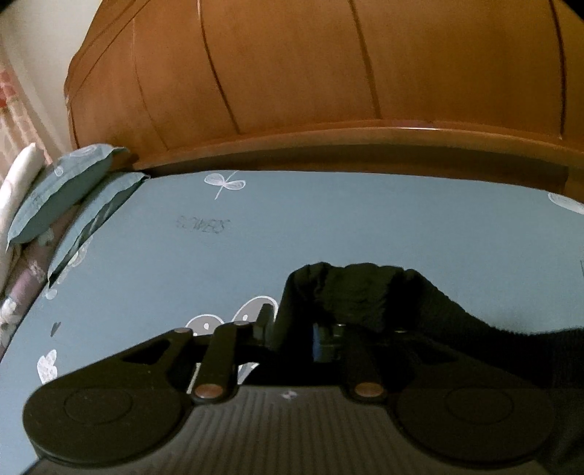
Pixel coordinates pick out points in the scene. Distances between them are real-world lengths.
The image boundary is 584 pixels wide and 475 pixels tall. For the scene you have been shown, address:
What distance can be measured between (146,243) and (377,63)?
1.506 feet

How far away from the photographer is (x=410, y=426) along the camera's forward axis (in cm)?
4.7

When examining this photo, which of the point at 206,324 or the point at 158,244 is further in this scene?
the point at 158,244

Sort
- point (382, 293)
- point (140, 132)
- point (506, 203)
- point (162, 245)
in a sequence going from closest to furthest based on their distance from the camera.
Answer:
1. point (382, 293)
2. point (506, 203)
3. point (162, 245)
4. point (140, 132)

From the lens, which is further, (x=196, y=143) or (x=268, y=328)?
(x=196, y=143)

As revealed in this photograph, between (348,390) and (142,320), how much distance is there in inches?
12.83

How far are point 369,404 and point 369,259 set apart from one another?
21.5 centimetres

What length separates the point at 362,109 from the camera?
1.048 feet

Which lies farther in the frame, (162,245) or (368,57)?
(162,245)

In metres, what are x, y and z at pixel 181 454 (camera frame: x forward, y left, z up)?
(0.041, 0.022, -0.043)

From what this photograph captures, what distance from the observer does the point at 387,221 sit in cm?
28.9

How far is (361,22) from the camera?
0.236m

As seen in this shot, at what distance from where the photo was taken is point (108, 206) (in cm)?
63.1

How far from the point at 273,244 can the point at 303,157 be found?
168 mm

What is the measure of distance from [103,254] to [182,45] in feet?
1.486

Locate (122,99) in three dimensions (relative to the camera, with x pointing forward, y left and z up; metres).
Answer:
(0.565, 0.458, 0.404)

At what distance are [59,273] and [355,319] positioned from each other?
76.8 centimetres

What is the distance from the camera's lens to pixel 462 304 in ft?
0.636

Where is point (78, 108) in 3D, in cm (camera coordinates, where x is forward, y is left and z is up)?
(77.2, 88.4, 57.6)

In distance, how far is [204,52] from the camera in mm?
367

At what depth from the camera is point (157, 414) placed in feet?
0.166

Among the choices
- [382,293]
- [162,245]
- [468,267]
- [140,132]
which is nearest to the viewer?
[382,293]

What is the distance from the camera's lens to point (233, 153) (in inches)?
18.76
